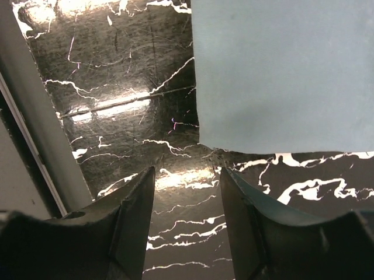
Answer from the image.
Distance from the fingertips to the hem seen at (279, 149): 2.9 in.
